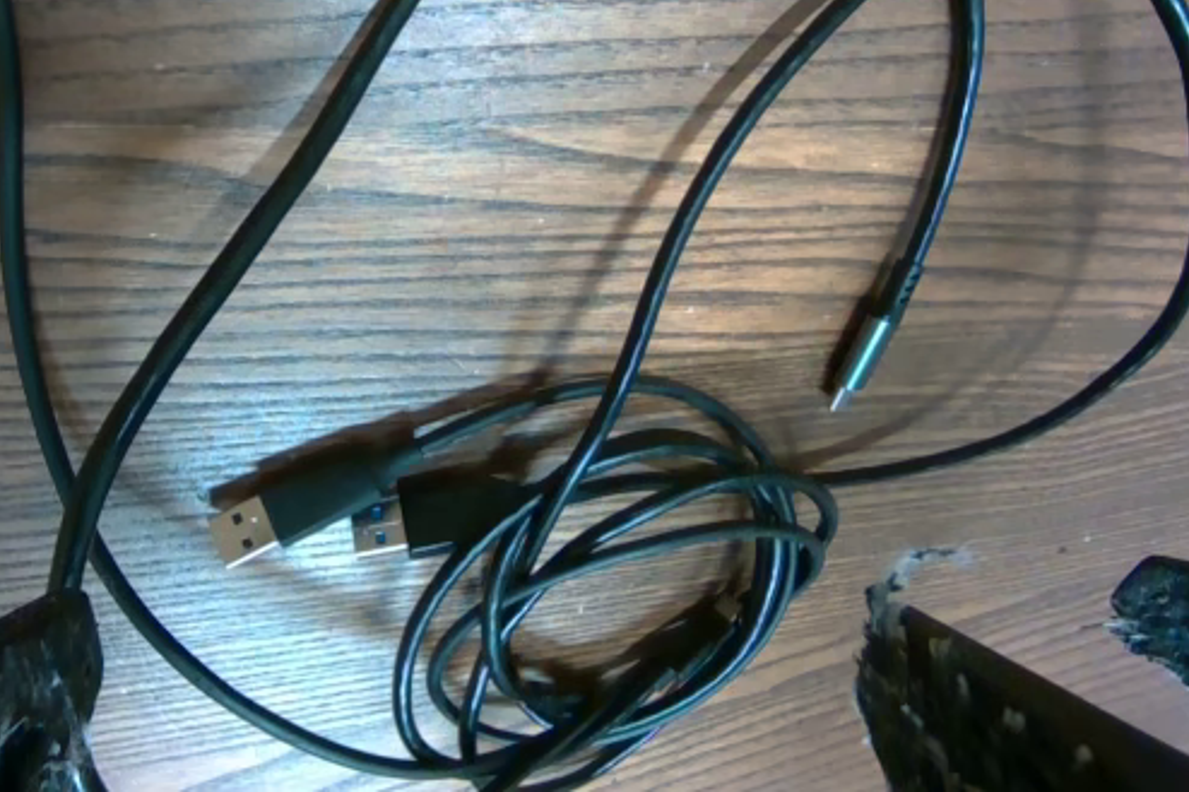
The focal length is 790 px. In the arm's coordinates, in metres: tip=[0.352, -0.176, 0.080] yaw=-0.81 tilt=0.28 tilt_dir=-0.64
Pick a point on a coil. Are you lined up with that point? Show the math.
Coil: at (788, 557)
Going straight down, the gripper lands at: (374, 358)
Gap right in the picture ≈ 0.108 m
Gap up in the picture ≈ -0.064 m
Picture right, in the arm's axes = (cos(yaw), sin(yaw)) = (cos(-0.81), sin(-0.81)) = (0.689, -0.724)
Picture up, in the arm's axes = (-sin(yaw), cos(yaw)) = (0.724, 0.689)
Move = gap right × picture right + gap up × picture up = 0.108 × (0.689, -0.724) + (-0.064) × (0.724, 0.689) = (0.028, -0.122) m
Target = tip + move = (0.352, -0.176) + (0.028, -0.122) = (0.380, -0.298) m
Distance to move = √(0.028² + (-0.122)²) = 0.125 m
Lined up (within 0.02 m)? 0.125 ≥ 0.02, so no
